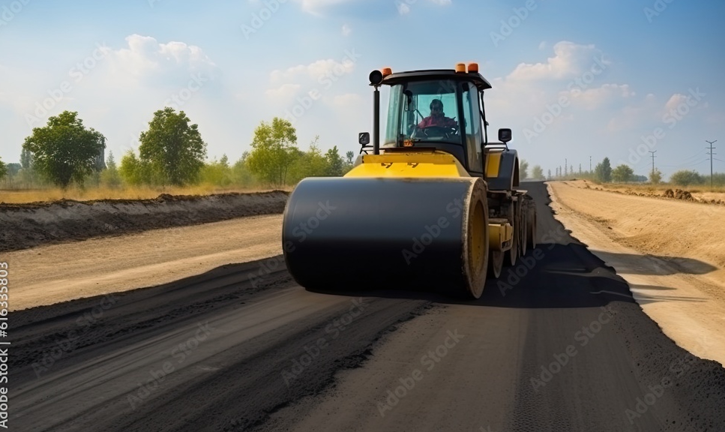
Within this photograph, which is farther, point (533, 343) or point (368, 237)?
point (368, 237)

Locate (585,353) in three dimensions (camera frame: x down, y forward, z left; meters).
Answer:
(1.36, 5.76, -2.20)

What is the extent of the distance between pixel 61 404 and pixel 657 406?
4.53 m

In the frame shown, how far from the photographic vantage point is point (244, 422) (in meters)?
4.03

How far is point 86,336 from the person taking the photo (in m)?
6.12

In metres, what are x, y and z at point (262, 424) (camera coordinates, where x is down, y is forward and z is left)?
(1.45, 4.03, 0.70)

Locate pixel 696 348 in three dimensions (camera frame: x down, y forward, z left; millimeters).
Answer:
(1386, 6097, -3496)

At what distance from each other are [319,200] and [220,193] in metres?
20.6

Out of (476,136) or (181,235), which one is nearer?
(476,136)

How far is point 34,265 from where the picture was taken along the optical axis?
12010 mm

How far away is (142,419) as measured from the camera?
4.05 metres

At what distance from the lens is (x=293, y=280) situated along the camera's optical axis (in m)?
9.47

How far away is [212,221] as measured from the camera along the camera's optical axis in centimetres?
2309

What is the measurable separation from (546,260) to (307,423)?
9648mm

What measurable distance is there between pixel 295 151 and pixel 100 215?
112ft

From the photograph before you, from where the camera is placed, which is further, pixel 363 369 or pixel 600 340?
pixel 600 340

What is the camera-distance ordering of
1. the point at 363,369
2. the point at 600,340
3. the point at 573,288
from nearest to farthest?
the point at 363,369
the point at 600,340
the point at 573,288

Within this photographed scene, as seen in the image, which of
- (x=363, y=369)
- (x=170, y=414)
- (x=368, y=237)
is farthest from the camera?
(x=368, y=237)

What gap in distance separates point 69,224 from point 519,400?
15570mm

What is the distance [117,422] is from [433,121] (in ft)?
23.3

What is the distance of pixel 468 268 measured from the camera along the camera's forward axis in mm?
7407

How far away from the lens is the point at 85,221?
17.3 meters

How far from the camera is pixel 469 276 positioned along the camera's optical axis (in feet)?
24.5
